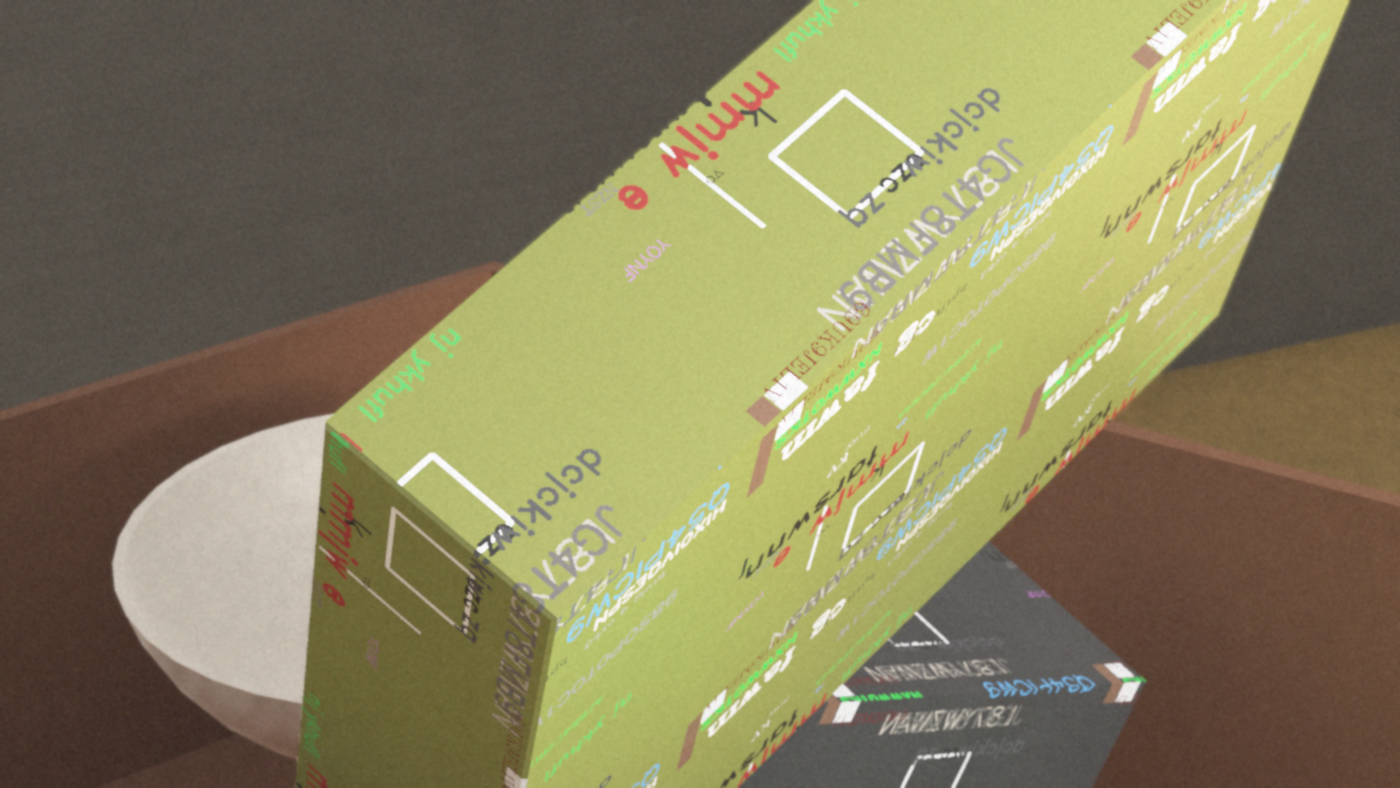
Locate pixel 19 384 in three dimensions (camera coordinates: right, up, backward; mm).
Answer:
(-553, 8, -3369)

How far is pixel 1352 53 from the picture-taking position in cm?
389.2

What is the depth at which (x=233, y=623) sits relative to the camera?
113.6 cm

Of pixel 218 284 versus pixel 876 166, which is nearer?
pixel 876 166

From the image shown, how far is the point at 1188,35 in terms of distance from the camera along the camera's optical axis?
2.587 ft

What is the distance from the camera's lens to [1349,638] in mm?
1053

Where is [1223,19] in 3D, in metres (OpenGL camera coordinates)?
(0.101, 0.072, -0.802)

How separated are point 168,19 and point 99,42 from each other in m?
0.06

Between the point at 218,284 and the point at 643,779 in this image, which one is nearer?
the point at 643,779

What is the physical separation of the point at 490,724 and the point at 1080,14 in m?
0.17

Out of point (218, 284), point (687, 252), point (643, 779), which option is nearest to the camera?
point (687, 252)

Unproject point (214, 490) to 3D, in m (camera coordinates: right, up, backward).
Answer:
(-0.134, -0.027, -1.147)

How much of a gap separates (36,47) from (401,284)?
388 mm

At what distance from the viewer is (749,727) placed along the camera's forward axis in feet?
2.86

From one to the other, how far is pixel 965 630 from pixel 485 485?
0.33 metres

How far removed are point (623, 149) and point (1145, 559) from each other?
8.165 ft

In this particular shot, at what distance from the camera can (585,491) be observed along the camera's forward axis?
71.9cm

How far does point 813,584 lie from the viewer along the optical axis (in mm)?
835

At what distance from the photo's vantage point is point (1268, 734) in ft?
3.55

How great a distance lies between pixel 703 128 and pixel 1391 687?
355mm

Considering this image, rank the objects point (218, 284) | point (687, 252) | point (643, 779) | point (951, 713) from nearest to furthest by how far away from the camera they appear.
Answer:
point (687, 252) < point (643, 779) < point (951, 713) < point (218, 284)

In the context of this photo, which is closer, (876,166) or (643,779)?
(876,166)

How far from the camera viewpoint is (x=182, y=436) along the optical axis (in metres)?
1.19
